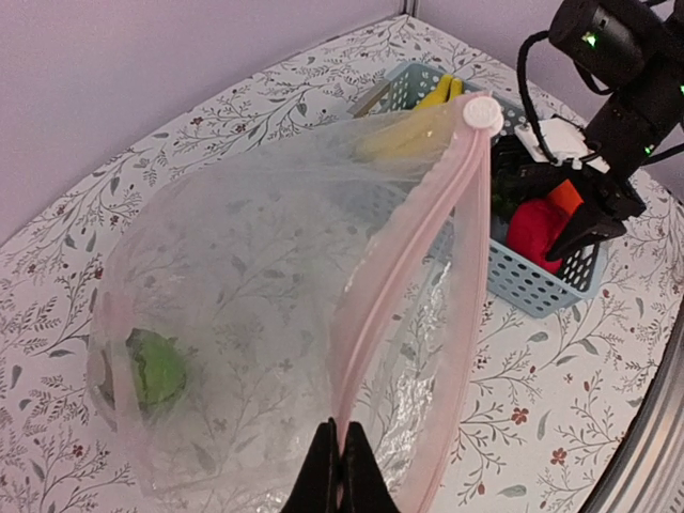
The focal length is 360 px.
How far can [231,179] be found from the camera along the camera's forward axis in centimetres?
41.3

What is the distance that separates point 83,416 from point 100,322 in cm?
10.3

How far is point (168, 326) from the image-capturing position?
33.0 centimetres

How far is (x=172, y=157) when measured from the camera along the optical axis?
1.460ft

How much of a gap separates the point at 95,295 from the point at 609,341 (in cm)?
58.2

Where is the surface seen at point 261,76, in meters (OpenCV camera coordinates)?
(-0.124, -0.281, 0.529)

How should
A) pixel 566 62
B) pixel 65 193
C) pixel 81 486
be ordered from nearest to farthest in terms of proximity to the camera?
pixel 81 486
pixel 65 193
pixel 566 62

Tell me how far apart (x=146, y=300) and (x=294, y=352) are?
0.165 metres

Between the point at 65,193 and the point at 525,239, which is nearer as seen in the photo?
the point at 525,239

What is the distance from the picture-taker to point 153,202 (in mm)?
406

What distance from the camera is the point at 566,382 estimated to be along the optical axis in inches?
11.98

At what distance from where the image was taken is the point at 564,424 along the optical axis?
28.3 centimetres

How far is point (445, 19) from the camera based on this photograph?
63.3cm

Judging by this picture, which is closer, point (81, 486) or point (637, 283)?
point (81, 486)

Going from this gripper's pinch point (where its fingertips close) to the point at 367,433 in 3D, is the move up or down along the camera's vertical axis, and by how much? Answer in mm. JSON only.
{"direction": "down", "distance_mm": 105}

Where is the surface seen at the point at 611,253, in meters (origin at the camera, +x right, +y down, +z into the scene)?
(0.347, 0.002, 0.374)

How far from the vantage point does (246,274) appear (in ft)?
1.159

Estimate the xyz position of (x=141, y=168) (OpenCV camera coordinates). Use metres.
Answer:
(-0.268, -0.114, 0.438)

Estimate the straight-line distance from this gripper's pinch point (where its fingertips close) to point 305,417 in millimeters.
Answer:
220

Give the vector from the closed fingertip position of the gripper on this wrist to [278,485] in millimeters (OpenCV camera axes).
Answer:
(-53, 152, 177)

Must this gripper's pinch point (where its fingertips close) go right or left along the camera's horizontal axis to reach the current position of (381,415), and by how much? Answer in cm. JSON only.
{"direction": "right", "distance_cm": 3.7}

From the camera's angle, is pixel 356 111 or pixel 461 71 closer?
pixel 356 111

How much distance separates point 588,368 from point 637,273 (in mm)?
164

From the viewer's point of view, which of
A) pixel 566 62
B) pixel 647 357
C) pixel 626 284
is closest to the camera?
pixel 647 357

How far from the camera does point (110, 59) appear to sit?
0.362 metres

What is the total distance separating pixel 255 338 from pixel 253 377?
0.121 feet

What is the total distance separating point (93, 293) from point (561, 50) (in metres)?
0.498
